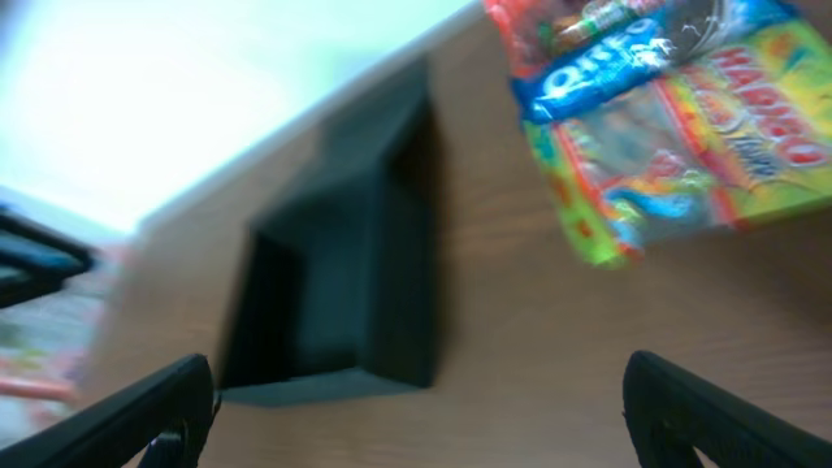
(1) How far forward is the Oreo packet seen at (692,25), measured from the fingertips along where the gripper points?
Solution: approximately 24.3 centimetres
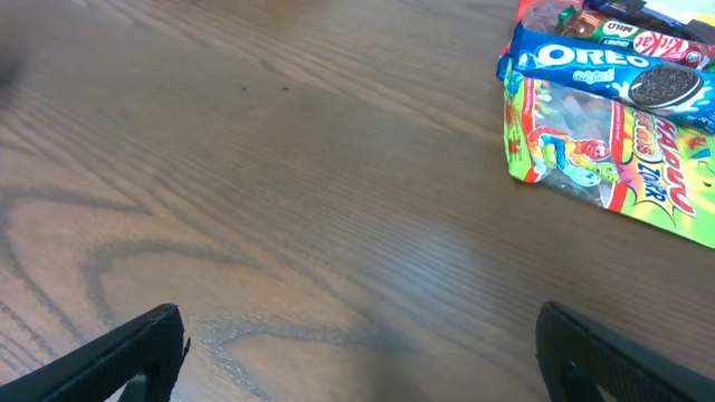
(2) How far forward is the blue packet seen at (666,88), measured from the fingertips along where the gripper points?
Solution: approximately 23.8 centimetres
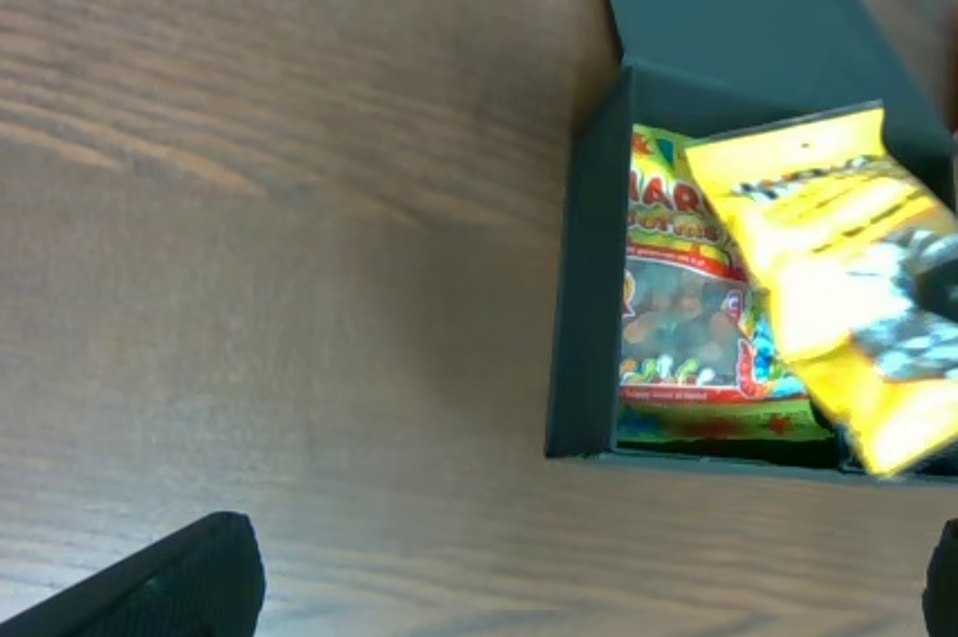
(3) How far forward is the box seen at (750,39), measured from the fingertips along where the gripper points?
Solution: approximately 35.1 centimetres
